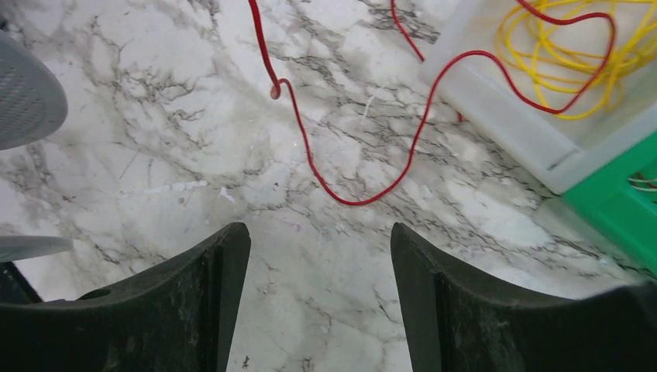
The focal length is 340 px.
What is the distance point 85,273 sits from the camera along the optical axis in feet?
0.940

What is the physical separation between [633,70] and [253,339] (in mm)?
320

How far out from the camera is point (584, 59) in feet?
0.777

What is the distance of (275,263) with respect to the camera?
257 millimetres

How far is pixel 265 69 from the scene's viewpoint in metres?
0.290

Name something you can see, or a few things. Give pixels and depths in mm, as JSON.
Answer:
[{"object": "marble tabletop", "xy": [155, 139], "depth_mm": 298}]

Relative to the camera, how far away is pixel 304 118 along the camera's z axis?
0.902ft

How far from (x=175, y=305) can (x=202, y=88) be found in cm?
25.9

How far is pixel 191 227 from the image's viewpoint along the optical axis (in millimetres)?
276

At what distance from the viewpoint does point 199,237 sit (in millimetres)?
273

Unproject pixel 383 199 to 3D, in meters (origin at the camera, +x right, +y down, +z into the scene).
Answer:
(0.040, 0.009, 0.251)

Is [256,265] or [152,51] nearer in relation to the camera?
[256,265]

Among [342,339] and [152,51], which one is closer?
[342,339]

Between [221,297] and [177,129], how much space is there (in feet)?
0.739

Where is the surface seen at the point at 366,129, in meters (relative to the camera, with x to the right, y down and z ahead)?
(0.028, -0.046, 0.263)

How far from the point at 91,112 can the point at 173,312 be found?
0.321 meters

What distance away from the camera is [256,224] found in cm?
26.6

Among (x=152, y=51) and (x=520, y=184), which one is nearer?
(x=520, y=184)
